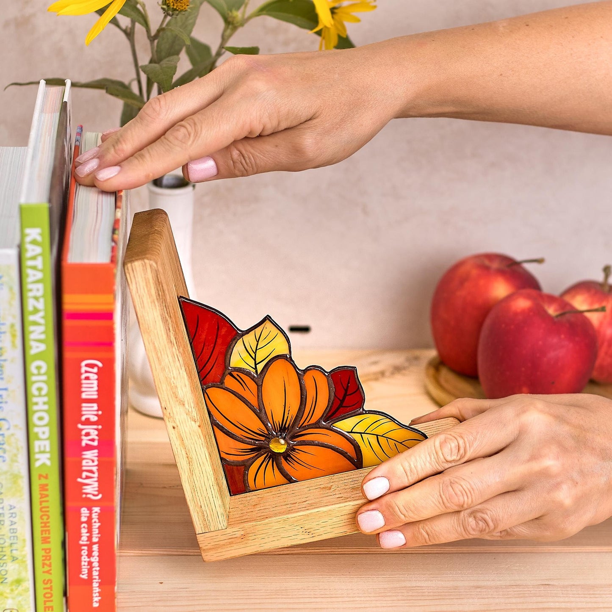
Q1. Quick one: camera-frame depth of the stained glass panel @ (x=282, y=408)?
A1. About 52.3 cm from the camera.

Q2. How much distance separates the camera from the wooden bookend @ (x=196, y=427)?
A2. I'd estimate 48.2 cm.

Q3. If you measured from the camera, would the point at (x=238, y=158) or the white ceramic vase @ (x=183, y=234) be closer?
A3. Should be the point at (x=238, y=158).

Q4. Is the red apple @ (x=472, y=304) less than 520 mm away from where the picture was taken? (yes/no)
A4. No

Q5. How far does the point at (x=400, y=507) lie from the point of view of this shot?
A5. 49.9 cm or so.

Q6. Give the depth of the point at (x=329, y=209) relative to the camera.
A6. Looks like 73.6 cm.

